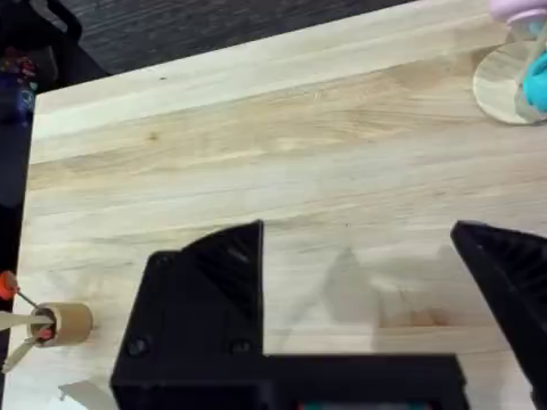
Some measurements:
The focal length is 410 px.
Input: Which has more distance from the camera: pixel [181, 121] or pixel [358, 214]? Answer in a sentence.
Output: Pixel [181, 121] is deeper.
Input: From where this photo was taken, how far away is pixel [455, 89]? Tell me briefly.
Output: Close to 50.3 centimeters.
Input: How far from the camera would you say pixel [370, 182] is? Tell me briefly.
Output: 50.8 centimeters from the camera.
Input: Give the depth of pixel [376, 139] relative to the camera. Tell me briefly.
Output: Depth: 51.8 centimeters.
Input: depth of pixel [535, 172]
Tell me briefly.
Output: Depth: 45.6 centimeters.
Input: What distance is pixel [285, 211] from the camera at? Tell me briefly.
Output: Around 53.4 centimeters.
